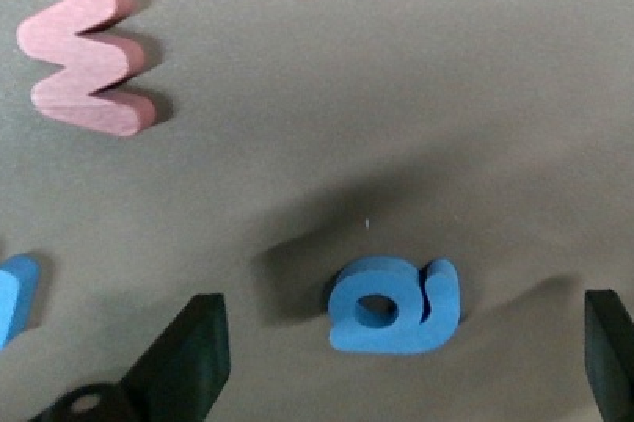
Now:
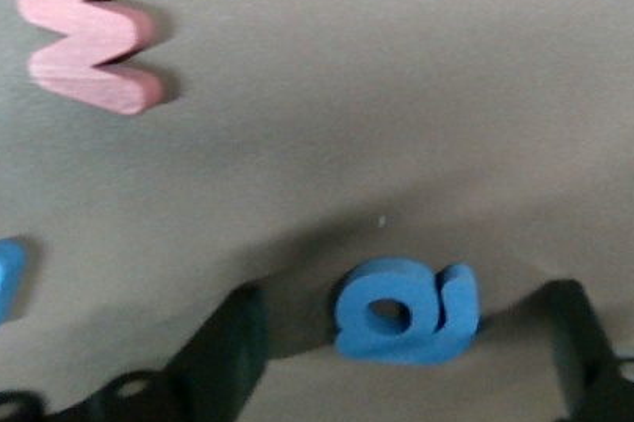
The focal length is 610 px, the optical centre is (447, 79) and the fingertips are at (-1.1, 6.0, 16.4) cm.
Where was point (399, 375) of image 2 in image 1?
[391, 363]
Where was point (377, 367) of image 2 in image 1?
[372, 356]
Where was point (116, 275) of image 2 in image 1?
[124, 283]
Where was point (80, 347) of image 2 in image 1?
[95, 350]
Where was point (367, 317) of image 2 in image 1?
[357, 312]
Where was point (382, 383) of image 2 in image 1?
[376, 371]
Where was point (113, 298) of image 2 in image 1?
[122, 304]
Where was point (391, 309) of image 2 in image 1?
[379, 304]
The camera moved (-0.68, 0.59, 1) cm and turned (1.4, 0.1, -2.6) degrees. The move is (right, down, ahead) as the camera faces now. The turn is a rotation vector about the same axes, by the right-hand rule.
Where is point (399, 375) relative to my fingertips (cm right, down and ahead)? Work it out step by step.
Match in image 1: (391, 363)
Lens distortion: small
Corrected for the turn = (391, 363) rotated by (-1.4, -0.1, 2.6) degrees = (376, 378)
Shift in x = 376 - 399 = -23 px
Pixels from centre = 376 - 447 = -71 px
Depth = (focal length · move right - pixels from centre · move ahead) / shift = (610 · (-0.68) - (-71) · 1) / (-23) = (-414.8 - (-71)) / (-23) = -343.8 / (-23) = 14.9 cm
Right of the camera = (x - centre x) · depth / focal length = (399 - 447) · 14.9 / 610 = -1.2 cm
Down from the camera = (y - centre y) · depth / focal length = (375 - 79) · 14.9 / 610 = 7.2 cm
Offset = (right, down, depth) - fingertips = (-1.2, 7.2, 14.9) - (-1.1, 6.0, 16.4) = (-0.1, 1.2, -1.5) cm
Would the fingertips close on that exact spot? maybe
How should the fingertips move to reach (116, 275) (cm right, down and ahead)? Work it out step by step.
Match in image 1: (124, 283)
Lens distortion: small
Corrected for the turn = (124, 283) rotated by (-1.4, -0.1, 2.6) degrees = (111, 285)
Shift in y = 285 - 275 = 10 px
Pixels from centre = 285 - 79 = 206 px
Depth = (focal length · move down - pixels from centre · move ahead) / shift = (610 · 0.59 - 206 · 1) / 10 = (359.9 - 206) / 10 = 153.9 / 10 = 15.4 cm
Right of the camera ≈ -8.5 cm
Down from the camera ≈ 5.0 cm
Offset = (right, down, depth) - fingertips = (-8.5, 5.0, 15.4) - (-1.1, 6.0, 16.4) = (-7.4, -1.0, -1.0) cm
Would the fingertips close on that exact spot? no
